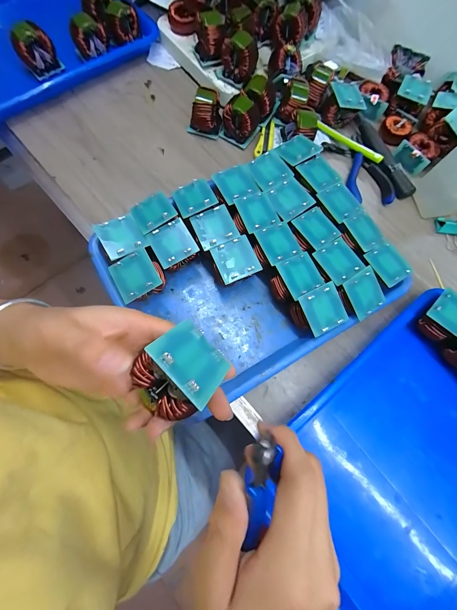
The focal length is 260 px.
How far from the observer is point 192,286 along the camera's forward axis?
32.5 cm

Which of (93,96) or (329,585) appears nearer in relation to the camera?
(329,585)

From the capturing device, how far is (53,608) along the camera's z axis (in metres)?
0.15

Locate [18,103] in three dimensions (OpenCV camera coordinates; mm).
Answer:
(-294, -283, 363)

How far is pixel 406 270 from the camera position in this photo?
29.8cm

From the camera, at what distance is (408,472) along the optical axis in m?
0.28

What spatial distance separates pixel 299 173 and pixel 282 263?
133 millimetres

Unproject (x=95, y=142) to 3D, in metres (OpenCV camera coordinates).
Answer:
(-0.194, -0.238, 0.380)

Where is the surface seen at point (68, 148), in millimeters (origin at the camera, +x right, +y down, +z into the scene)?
(-229, -224, 372)

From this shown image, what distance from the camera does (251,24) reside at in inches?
15.14

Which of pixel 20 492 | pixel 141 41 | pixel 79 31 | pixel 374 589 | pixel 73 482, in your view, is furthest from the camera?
pixel 141 41

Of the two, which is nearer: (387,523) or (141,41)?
(387,523)

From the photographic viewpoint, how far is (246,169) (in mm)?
328

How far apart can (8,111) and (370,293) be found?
0.54 m

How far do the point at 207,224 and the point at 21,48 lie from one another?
0.37 meters

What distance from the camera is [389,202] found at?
1.235 feet

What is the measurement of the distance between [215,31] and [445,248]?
0.44 m

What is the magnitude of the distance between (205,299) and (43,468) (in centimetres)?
21.1

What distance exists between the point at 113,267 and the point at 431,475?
415 mm

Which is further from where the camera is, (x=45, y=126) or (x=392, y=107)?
(x=392, y=107)

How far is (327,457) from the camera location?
0.28 metres

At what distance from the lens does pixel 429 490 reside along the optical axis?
0.918 ft

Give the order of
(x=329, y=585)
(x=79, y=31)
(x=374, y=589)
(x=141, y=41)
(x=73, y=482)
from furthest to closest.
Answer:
(x=141, y=41) → (x=79, y=31) → (x=374, y=589) → (x=73, y=482) → (x=329, y=585)
